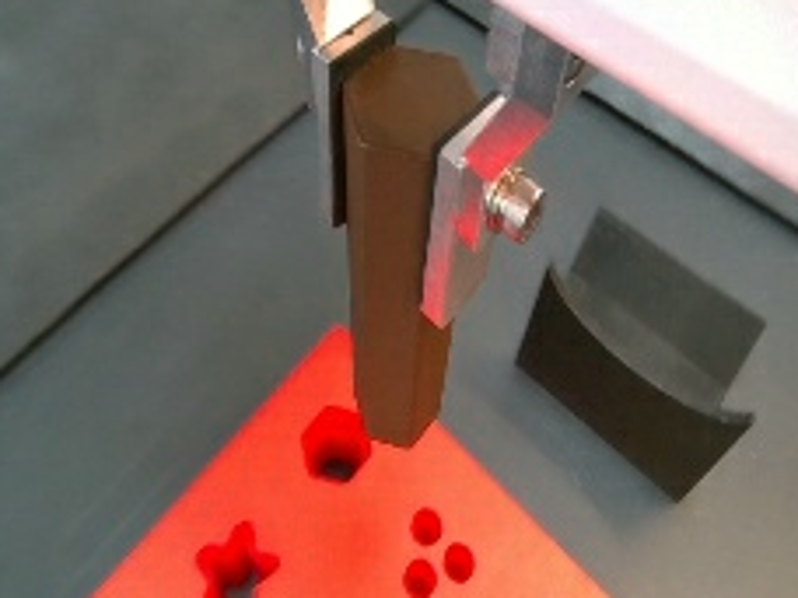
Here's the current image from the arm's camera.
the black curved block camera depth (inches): 14.8
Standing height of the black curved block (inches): 2.5
